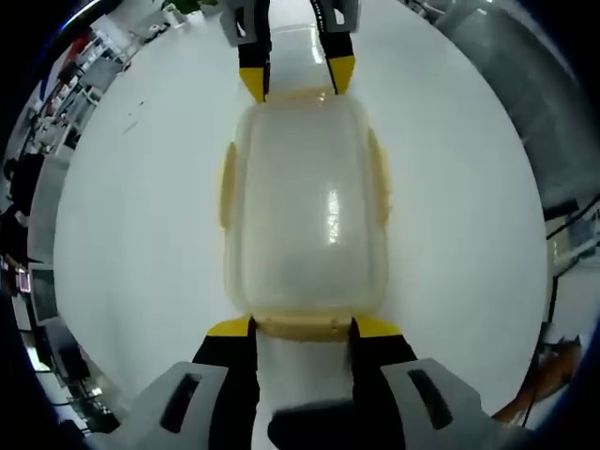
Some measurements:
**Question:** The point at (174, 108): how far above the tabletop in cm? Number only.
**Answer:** 0.0

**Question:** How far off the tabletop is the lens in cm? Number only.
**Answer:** 13.2

